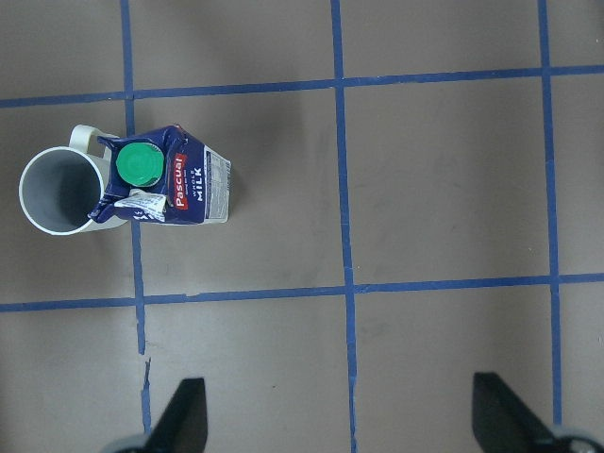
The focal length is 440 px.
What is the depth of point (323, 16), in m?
0.497
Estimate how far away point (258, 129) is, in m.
0.503
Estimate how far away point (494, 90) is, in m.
0.498
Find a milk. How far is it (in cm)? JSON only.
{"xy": [165, 180], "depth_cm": 31.6}
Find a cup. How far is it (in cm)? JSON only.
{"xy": [59, 192], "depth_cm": 46.7}
